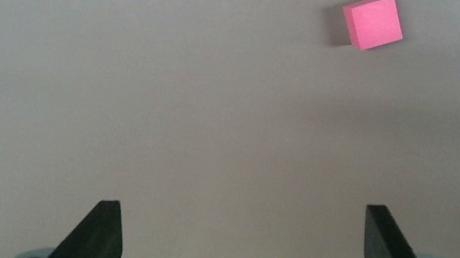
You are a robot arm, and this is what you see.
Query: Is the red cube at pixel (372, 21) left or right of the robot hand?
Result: Right.
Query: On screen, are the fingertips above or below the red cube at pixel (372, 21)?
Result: Below.
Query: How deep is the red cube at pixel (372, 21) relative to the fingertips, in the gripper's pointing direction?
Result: 40.1 cm.
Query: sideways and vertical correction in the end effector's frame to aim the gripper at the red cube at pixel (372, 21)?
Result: 14.8 cm to the right, then 9.3 cm up.
